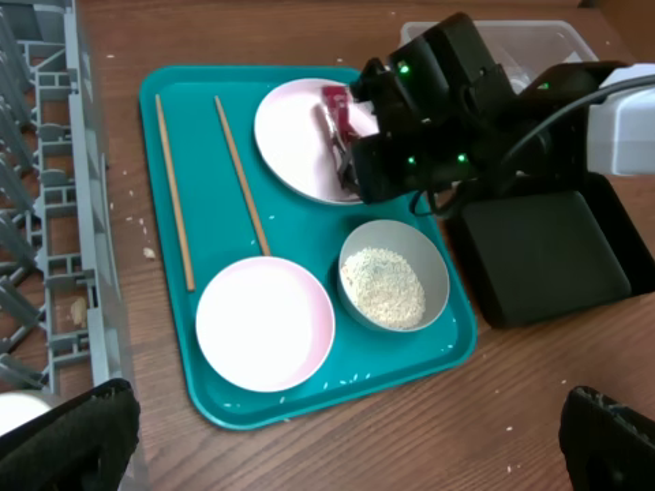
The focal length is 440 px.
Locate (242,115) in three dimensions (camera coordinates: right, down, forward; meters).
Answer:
(-0.101, -0.156, 0.537)

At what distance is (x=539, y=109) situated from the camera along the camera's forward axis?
287mm

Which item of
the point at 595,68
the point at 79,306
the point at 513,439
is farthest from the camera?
the point at 513,439

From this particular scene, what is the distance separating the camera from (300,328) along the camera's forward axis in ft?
1.382

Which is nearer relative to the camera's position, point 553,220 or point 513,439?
point 513,439

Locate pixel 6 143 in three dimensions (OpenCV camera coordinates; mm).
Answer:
(-287, -91, 409)

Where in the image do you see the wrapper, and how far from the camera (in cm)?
(335, 109), 54.0 cm

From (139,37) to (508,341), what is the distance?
573 mm

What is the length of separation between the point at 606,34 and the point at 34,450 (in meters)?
1.127

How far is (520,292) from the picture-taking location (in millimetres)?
531

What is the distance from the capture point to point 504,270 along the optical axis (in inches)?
21.27

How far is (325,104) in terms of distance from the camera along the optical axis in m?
0.560

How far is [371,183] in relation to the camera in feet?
1.409

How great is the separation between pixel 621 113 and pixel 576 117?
0.025 metres

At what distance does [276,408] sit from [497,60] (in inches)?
23.42

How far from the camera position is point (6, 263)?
383 millimetres

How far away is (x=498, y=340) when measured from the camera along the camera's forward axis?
0.495 metres
